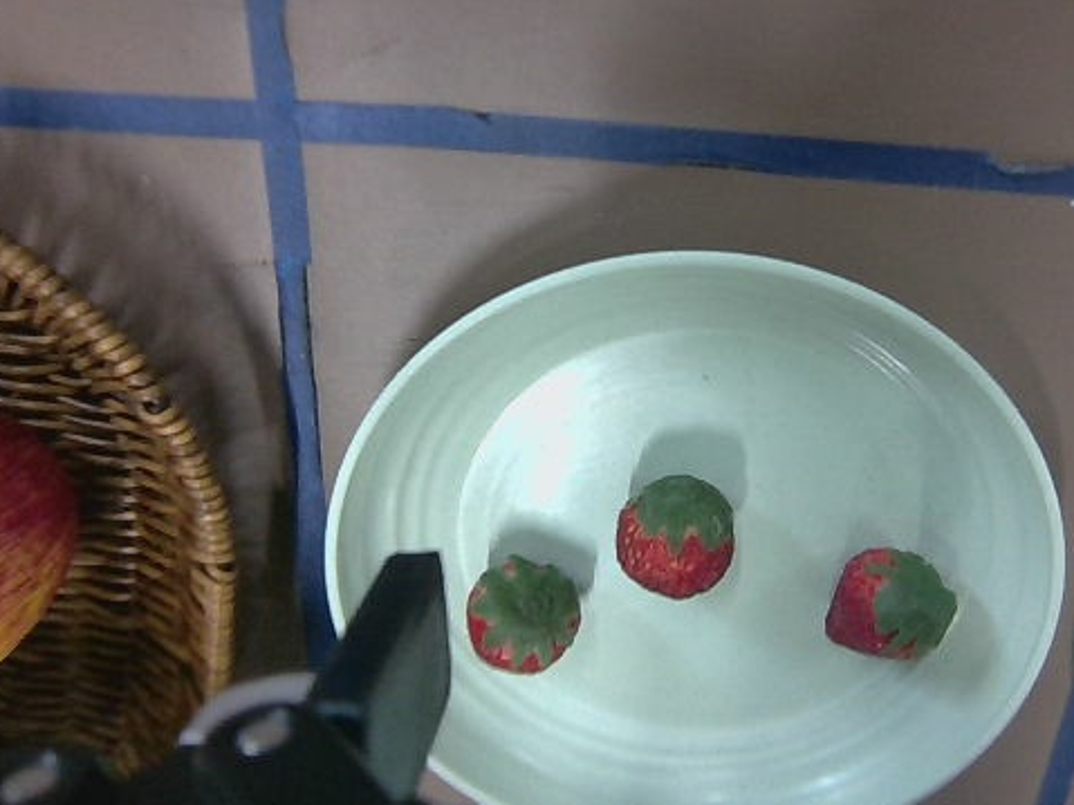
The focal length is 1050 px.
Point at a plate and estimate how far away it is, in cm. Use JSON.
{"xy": [702, 723], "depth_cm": 32.2}
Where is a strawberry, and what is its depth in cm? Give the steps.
Location: (673, 530)
Endpoints: (676, 476), (676, 597)
Size in pixels = 597 - 476 = 121 px
True size ≈ 3.1 cm
Distance from the camera = focal length · true size / size in pixels = 1050 · 3.1 / 121 = 26.9 cm
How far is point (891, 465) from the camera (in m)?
0.28
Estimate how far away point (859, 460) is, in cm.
28.4
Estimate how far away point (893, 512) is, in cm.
29.1
